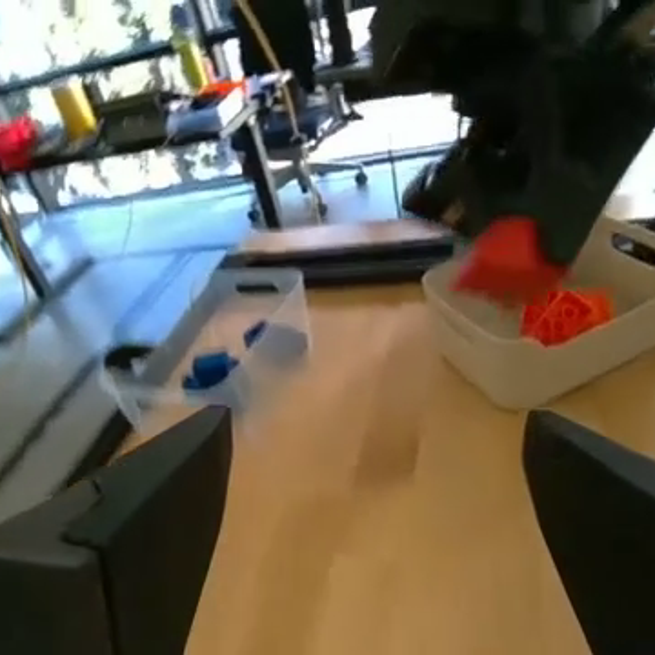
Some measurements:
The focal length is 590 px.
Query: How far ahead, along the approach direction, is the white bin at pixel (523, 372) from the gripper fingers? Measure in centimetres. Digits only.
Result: 34.1
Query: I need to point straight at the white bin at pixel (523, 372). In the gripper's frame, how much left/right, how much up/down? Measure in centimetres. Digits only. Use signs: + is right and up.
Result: 15.3, -13.7
